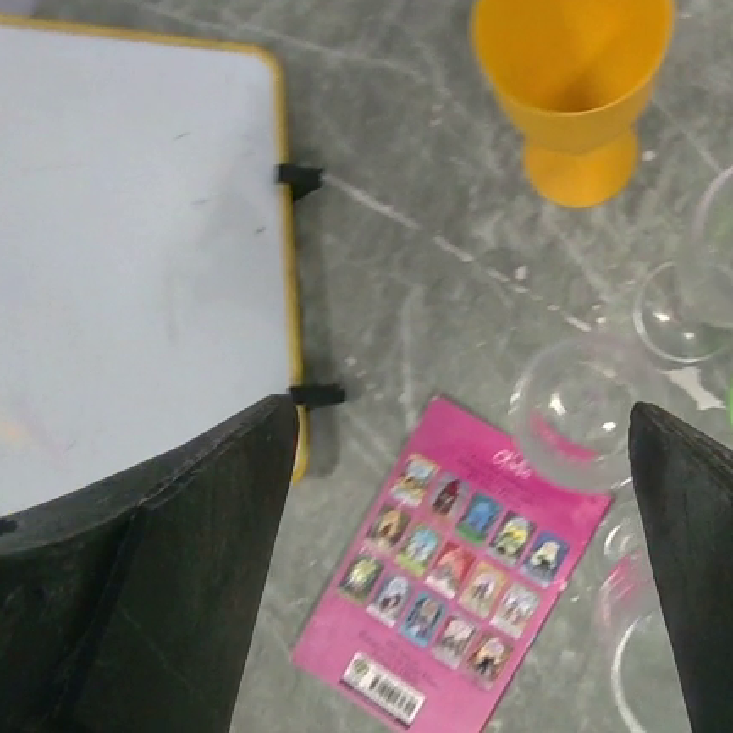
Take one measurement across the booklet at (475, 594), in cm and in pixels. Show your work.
Physical size ≈ 12.9 cm
Endpoints: (360, 530), (538, 630)
Size in pixels = sqrt((538 - 360)^2 + (630 - 530)^2) = 204 px
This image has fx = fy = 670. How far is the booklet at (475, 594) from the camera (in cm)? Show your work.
Distance from the camera = focal length * physical size / size in pixels = 670 * 12.9 / 204 = 42.4 cm
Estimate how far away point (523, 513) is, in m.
0.41
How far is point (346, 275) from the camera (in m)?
0.46
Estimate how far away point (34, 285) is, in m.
0.38
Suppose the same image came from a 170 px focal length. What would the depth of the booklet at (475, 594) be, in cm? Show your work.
Distance from the camera = focal length * physical size / size in pixels = 170 * 12.9 / 204 = 10.8 cm
